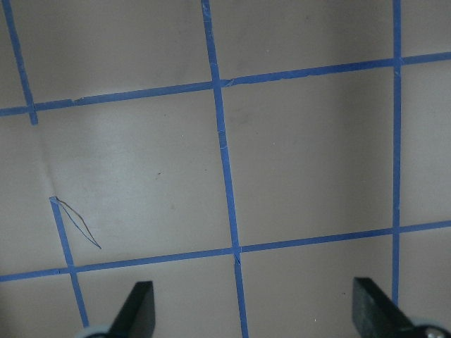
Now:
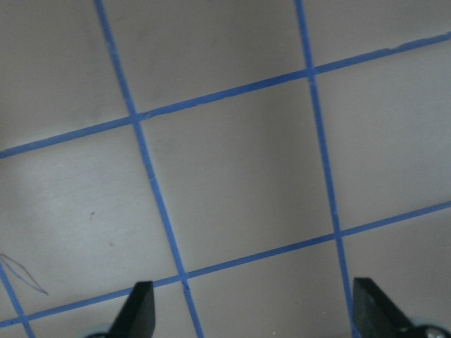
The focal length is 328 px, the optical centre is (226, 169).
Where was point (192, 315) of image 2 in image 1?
[237, 291]
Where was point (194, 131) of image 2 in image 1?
[273, 105]
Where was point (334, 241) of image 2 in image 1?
[391, 236]
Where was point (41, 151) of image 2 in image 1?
[121, 104]
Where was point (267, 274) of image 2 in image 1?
[318, 260]
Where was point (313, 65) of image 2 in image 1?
[401, 56]
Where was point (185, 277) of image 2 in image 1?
[238, 250]
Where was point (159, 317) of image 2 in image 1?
[204, 288]
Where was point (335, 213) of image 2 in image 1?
[397, 207]
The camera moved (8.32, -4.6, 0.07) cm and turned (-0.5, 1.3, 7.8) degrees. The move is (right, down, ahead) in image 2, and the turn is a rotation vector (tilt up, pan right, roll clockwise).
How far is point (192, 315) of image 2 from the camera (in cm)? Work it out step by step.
Match in image 1: (237, 291)
Lens distortion: small
With the camera's turn undone = (237, 291) rotated by (0.5, -1.3, -7.8) degrees = (246, 286)
Shift in x = 246 - 192 = 54 px
Pixels from centre = 246 - 226 = 20 px
Depth = (focal length * move right - pixels from centre * move ahead) / shift = (328 * 8.32 - 20 * 0.07) / 54 = (2728.96 - 1.4) / 54 = 2727.56 / 54 = 50.5 cm
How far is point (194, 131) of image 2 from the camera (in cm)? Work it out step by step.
Match in image 1: (273, 105)
Lens distortion: small
With the camera's turn undone = (273, 105) rotated by (0.5, -1.3, -7.8) degrees = (256, 97)
Shift in x = 256 - 194 = 62 px
Pixels from centre = 256 - 226 = 30 px
Depth = (focal length * move right - pixels from centre * move ahead) / shift = (328 * 8.32 - 30 * 0.07) / 62 = (2728.96 - 2.1) / 62 = 2726.86 / 62 = 44.0 cm
